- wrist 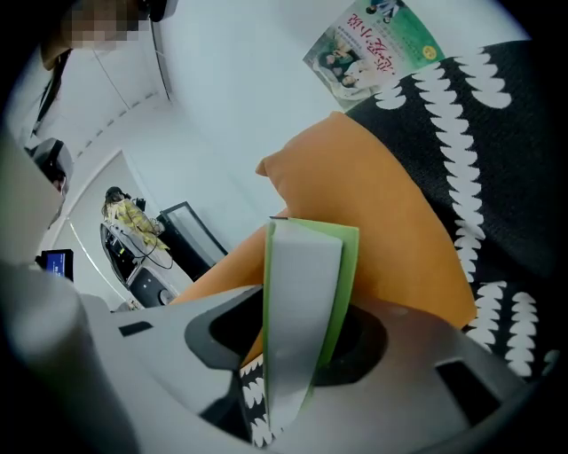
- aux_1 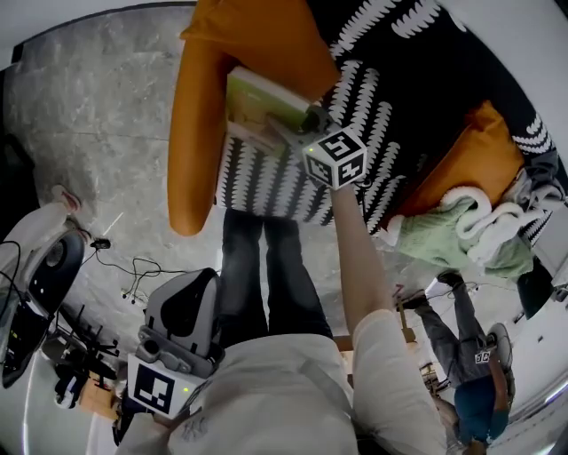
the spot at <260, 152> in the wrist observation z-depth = 1.32 m.
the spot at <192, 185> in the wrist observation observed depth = 1.58 m.
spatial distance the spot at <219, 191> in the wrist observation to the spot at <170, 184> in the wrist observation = 0.71 m.
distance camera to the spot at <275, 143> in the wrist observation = 1.22 m.
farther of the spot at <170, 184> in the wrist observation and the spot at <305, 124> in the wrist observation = The spot at <170, 184> in the wrist observation.
